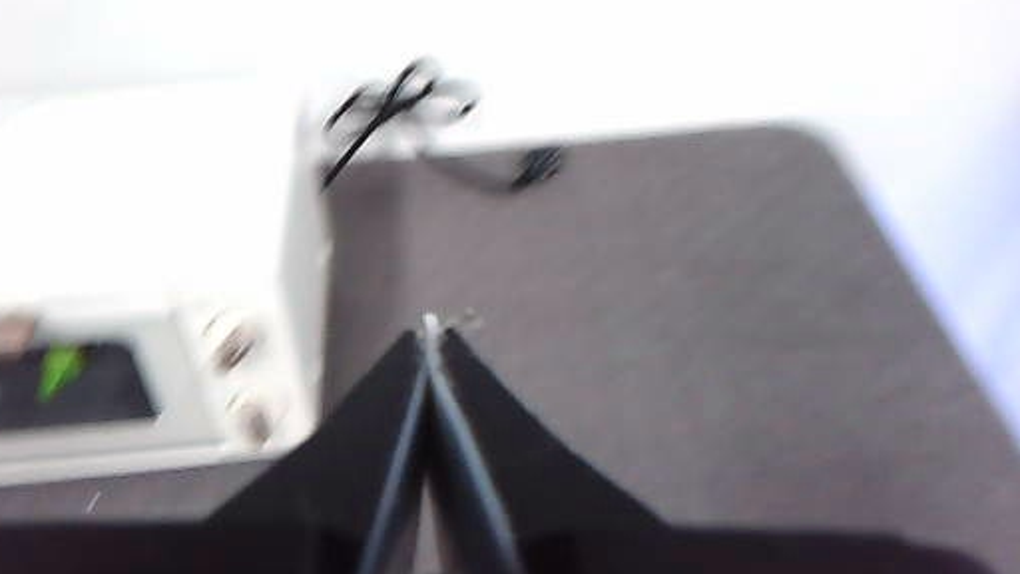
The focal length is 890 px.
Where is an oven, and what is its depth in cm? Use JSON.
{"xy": [58, 278], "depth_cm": 54.5}
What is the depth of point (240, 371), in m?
0.583
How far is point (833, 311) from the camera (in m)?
0.763
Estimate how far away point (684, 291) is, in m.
0.788
